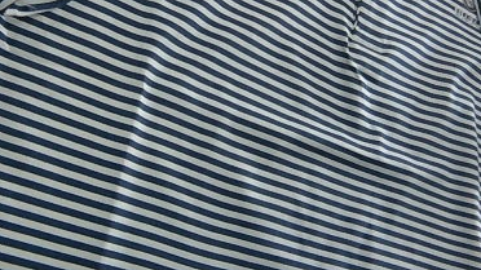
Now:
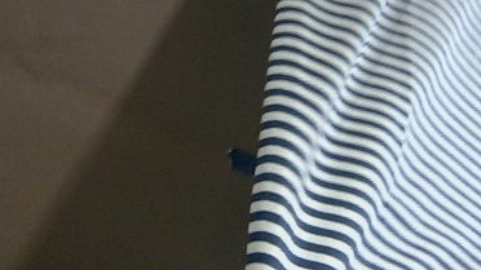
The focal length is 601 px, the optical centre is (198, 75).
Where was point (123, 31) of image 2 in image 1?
out of view
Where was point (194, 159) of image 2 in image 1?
out of view
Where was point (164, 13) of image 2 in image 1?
out of view
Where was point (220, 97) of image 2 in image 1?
out of view
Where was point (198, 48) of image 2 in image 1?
out of view
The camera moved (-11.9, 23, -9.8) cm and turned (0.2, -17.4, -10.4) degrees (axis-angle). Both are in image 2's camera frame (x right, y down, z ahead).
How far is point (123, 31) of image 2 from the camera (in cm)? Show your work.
Same point in image 1: out of view, so can't triangulate
Estimated depth ≈ 31.1 cm
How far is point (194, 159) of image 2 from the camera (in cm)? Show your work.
Same point in image 1: out of view, so can't triangulate
Estimated depth ≈ 31.3 cm
